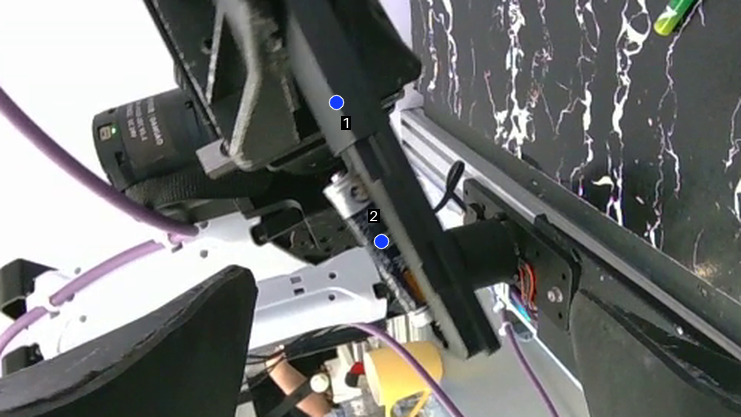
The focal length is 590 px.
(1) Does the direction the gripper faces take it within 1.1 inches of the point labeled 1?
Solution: No
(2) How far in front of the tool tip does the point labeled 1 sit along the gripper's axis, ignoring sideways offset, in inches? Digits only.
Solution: 0.7
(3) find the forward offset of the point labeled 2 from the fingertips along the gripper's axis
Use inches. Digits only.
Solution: 0.3
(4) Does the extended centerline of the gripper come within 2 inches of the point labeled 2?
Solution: Yes
